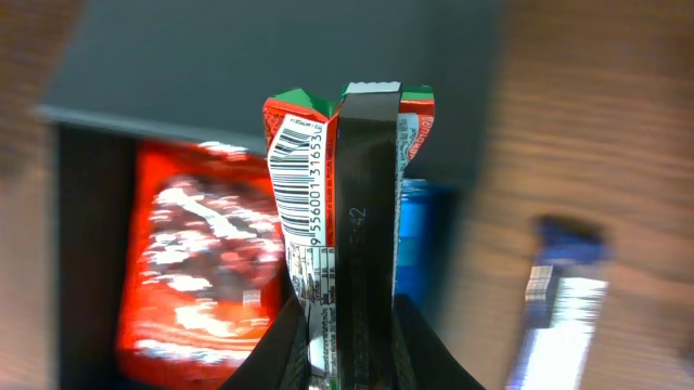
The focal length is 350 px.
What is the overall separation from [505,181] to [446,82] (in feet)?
0.221

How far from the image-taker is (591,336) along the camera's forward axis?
210mm

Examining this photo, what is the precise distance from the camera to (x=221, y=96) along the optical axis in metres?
0.153

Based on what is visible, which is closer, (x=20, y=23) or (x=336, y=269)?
(x=336, y=269)

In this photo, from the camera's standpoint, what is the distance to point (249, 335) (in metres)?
0.212

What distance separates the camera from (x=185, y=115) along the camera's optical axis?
15.3 cm

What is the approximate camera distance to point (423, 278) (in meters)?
0.224

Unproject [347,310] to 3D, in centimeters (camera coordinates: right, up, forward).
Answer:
(0.1, -2.7, 8.1)

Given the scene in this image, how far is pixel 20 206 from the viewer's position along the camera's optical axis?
276 millimetres

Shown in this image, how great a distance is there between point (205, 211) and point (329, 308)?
0.513 ft

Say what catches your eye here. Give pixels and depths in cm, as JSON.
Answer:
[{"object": "green packet", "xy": [296, 174], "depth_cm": 7.8}]

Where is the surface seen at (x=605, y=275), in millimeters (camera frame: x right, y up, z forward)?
(153, -48, 203)

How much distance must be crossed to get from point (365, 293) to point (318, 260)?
0.042 feet

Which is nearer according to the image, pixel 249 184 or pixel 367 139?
pixel 367 139

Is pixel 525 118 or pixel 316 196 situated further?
pixel 525 118

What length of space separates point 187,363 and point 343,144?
0.712 ft

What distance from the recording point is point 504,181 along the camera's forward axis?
0.675 ft

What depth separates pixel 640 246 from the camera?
19.8 centimetres
